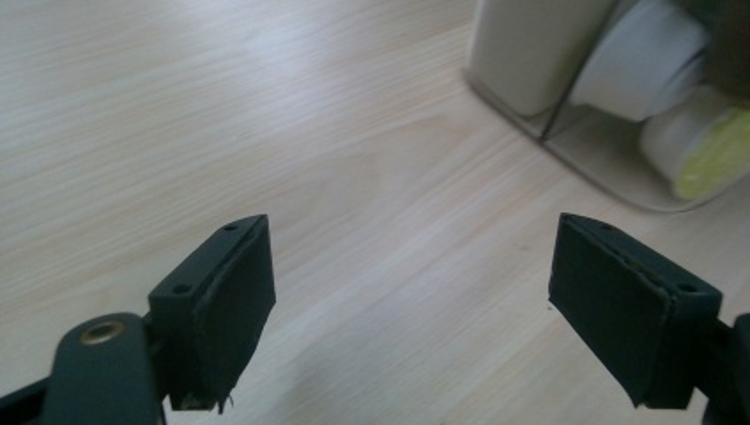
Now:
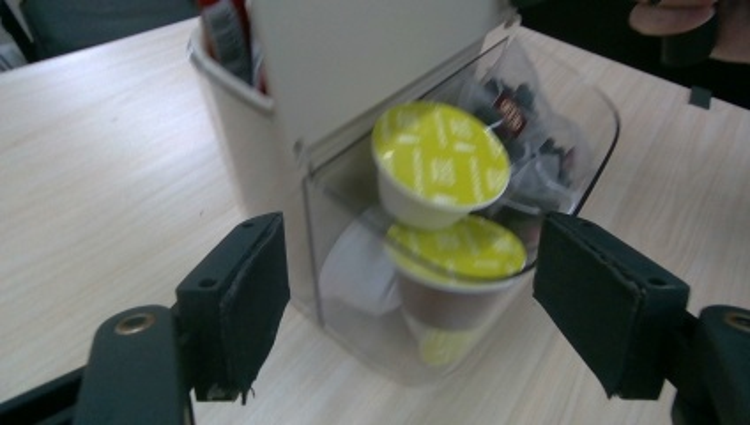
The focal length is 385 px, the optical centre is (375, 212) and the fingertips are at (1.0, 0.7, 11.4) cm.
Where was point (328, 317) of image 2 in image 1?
[554, 134]
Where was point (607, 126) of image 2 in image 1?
out of view
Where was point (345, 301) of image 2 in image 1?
[598, 107]
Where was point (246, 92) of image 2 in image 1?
out of view
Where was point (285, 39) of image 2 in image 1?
out of view
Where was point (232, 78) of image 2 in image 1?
out of view
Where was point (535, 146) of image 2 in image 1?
out of view
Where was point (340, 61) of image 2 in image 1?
out of view
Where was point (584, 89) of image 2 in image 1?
out of view
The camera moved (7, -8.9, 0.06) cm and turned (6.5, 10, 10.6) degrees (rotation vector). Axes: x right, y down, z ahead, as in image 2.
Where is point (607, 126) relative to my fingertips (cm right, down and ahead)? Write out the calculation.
Match in image 1: out of view, so can't triangulate
Depth by eye ≈ 18.5 cm
Right of the camera ≈ 11.3 cm
Down from the camera ≈ -4.2 cm
Offset = (right, down, depth) − fingertips = (11.3, -4.2, 18.5) − (1.0, 0.7, 11.4) = (10.3, -4.9, 7.1) cm
Between the fingers? no
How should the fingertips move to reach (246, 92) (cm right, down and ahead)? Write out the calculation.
Match in image 1: out of view, so can't triangulate
Depth by eye ≈ 12.3 cm
Right of the camera = (x − centre x) × depth ÷ focal length = (246 − 375) × 12.3 ÷ 385 = -4.1 cm
Down from the camera = (y − centre y) × depth ÷ focal length = (92 − 212) × 12.3 ÷ 385 = -3.8 cm
Offset = (right, down, depth) − fingertips = (-4.1, -3.8, 12.3) − (1.0, 0.7, 11.4) = (-5.1, -4.5, 0.9) cm
Between the fingers? no
